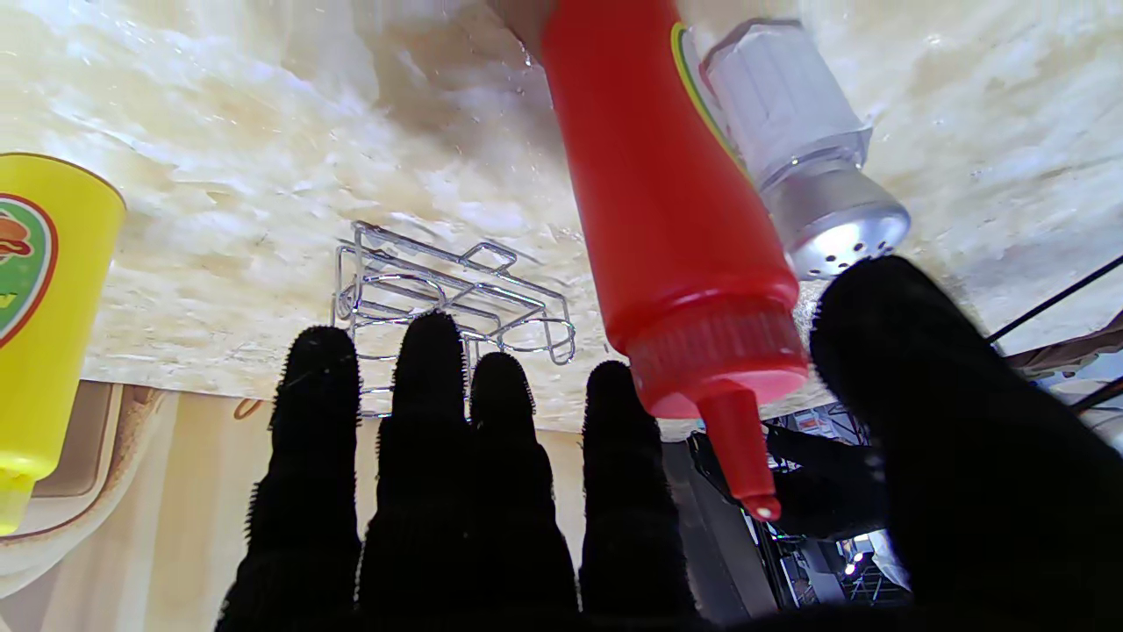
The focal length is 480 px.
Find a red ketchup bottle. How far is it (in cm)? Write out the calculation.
Position in the image: (691, 273)
Opposite edges: (594, 277), (776, 233)
Apparent span = √((776 - 594)² + (277 - 233)²) = 187 px
Real span ≈ 4.2 cm
Depth = focal length · real span / apparent span = 480 · 4.2 / 187 = 10.8 cm
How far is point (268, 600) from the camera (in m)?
0.075
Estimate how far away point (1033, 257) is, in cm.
40.7
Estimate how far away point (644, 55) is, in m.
0.127
